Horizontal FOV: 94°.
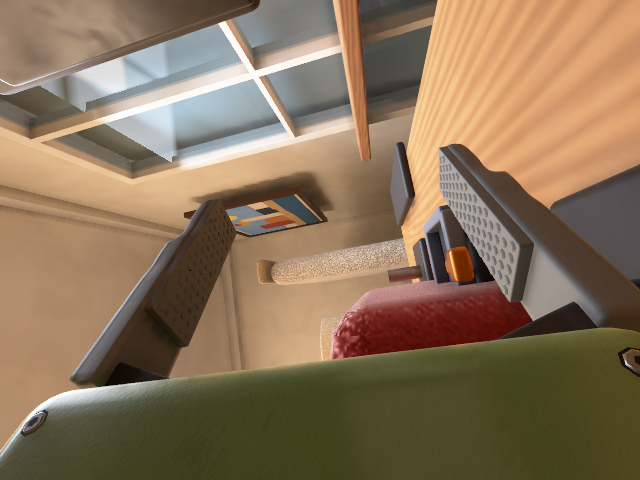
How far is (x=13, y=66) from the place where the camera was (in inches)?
10.13

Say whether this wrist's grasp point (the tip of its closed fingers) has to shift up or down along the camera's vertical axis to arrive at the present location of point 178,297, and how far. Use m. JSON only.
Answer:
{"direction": "down", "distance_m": 0.042}

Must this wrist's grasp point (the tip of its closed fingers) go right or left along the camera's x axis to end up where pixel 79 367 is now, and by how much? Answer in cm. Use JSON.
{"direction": "left", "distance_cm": 6.7}

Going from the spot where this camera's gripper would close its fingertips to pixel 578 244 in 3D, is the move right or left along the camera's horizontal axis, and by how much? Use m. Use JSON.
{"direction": "right", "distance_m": 0.056}

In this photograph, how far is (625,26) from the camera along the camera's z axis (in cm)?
11.0

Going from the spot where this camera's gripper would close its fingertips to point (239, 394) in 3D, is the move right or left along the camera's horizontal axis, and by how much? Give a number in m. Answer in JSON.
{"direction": "left", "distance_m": 0.016}

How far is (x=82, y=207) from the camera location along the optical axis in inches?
85.45

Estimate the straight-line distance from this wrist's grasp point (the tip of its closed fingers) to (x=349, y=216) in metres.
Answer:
3.847

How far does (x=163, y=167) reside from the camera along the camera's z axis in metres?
1.565

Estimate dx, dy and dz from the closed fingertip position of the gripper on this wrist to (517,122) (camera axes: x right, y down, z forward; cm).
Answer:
(12.5, -5.5, 4.9)

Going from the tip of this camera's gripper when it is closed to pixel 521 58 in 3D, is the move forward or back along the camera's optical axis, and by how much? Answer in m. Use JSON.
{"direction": "forward", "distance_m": 0.032}

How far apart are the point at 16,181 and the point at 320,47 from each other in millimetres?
1920

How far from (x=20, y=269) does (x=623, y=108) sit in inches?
103.88

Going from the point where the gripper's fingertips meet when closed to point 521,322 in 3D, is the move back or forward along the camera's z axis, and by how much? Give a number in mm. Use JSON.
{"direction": "forward", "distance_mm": 56}

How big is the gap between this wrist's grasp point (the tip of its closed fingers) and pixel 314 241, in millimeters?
3927

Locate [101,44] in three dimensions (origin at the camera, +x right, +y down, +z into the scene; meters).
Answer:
(-0.184, -0.165, 0.250)

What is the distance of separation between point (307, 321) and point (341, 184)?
2084mm

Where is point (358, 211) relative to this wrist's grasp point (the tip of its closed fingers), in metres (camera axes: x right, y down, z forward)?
(0.485, -0.340, 3.617)

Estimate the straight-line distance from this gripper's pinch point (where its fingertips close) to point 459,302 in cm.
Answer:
14.4

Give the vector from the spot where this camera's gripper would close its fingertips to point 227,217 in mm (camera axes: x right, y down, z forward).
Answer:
(-50, 11, 6)
